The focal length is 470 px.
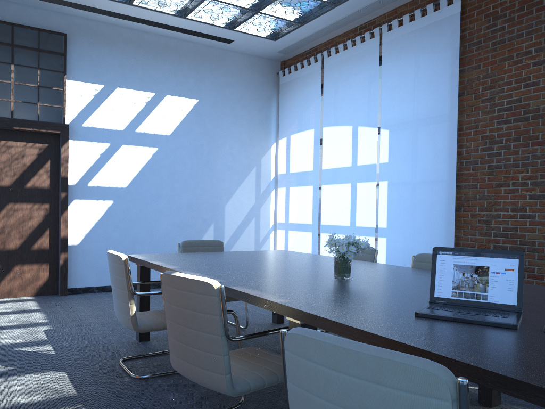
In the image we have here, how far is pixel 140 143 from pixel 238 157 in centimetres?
172

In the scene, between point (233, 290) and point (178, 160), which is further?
point (178, 160)

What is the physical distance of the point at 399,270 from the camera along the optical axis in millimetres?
3637

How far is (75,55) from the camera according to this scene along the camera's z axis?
677 centimetres

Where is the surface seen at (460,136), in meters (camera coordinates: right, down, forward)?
(2.16, -1.00, 5.41)

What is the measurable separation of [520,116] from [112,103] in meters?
5.47

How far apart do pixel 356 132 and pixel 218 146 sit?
245 centimetres

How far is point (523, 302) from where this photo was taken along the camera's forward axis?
2.37 meters

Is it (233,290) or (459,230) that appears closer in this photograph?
(233,290)

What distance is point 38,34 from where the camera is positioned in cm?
647

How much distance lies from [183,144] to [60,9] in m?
2.52

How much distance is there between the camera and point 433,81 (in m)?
5.64

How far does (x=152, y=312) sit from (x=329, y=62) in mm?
5070

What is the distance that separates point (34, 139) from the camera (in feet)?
21.6

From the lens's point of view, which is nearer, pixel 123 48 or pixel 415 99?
pixel 415 99

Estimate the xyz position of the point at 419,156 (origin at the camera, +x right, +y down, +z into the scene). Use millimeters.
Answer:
(1813, -819, 5810)

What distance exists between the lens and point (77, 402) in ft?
9.90

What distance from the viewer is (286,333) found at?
1.37 m

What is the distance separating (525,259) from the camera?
15.6 ft

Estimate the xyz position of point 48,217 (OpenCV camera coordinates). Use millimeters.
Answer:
(-3180, -90, 6701)

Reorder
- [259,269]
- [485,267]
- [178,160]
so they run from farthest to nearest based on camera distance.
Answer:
[178,160], [259,269], [485,267]

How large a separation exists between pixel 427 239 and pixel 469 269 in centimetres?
367

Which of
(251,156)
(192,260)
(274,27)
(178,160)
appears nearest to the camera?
(192,260)
